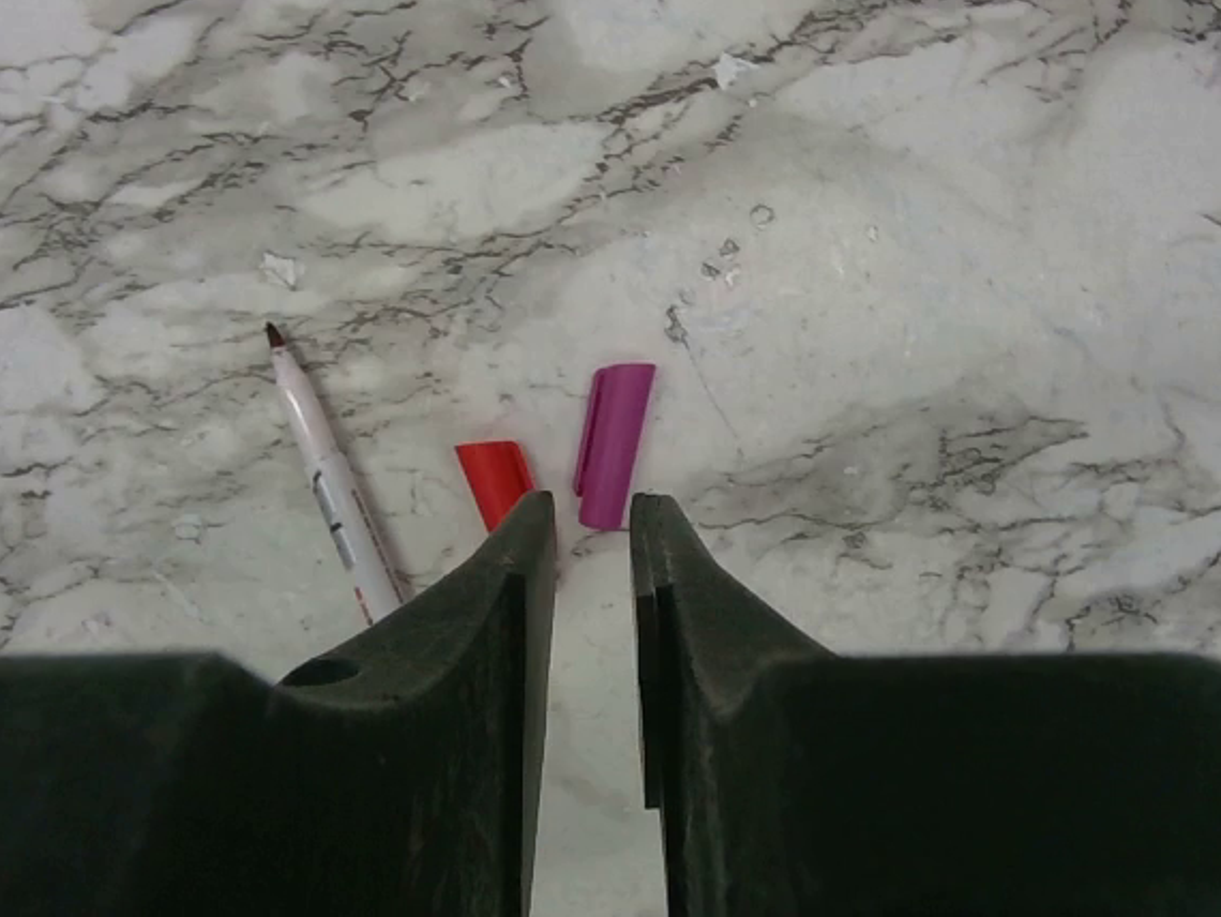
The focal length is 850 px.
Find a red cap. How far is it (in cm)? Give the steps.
Pixel: (493, 480)
Endpoints: (472, 489), (528, 466)
Span in the image = sqrt((528 - 472)**2 + (489 - 466)**2) = 61 px
Actual span ~ 1.5 cm
Distance from the camera = focal length * actual span / span in the image = 850 * 1.5 / 61 = 20.9 cm
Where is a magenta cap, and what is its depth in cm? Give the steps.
Pixel: (615, 444)
Endpoints: (591, 527), (626, 363)
Span in the image = sqrt((626 - 591)**2 + (527 - 363)**2) = 168 px
Actual span ~ 4.1 cm
Distance from the camera = focal length * actual span / span in the image = 850 * 4.1 / 168 = 20.7 cm
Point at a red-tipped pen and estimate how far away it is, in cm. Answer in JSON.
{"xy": [330, 468], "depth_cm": 20.3}
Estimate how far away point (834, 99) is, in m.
0.213
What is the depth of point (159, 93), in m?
0.206
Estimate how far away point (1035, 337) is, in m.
0.217
